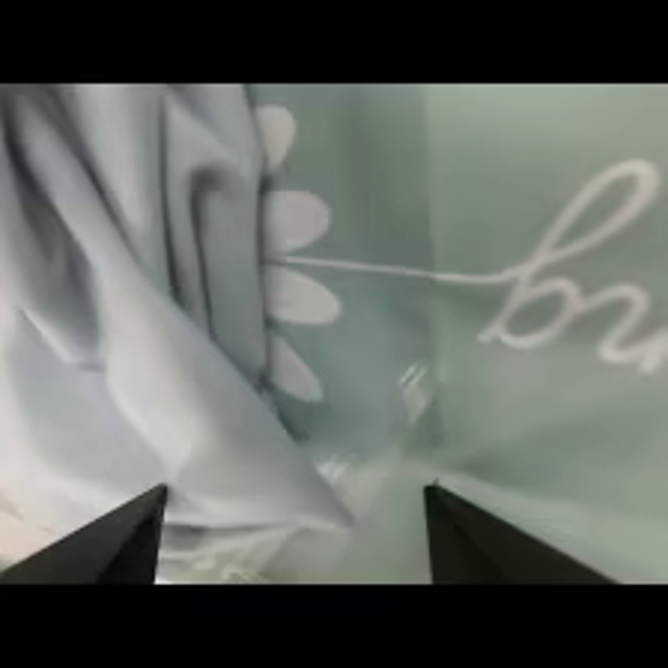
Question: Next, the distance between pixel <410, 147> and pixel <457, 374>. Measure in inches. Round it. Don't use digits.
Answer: Two inches.

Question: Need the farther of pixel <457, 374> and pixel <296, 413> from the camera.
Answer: Pixel <296, 413>.

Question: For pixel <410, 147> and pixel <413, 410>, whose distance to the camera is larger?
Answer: Pixel <413, 410>.

